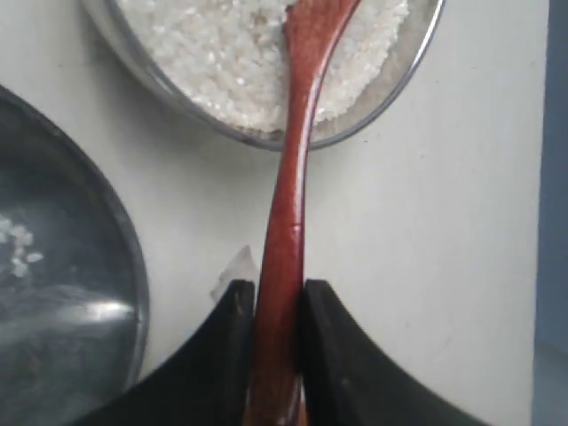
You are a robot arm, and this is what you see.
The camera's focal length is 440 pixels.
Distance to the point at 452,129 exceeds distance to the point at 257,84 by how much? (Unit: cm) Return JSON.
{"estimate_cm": 18.7}

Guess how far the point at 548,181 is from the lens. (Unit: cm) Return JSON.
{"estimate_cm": 51.9}

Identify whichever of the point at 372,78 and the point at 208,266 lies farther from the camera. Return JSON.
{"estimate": "point at 208,266"}

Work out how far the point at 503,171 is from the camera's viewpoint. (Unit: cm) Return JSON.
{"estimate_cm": 39.3}

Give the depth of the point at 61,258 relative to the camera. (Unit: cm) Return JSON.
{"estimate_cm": 16.3}

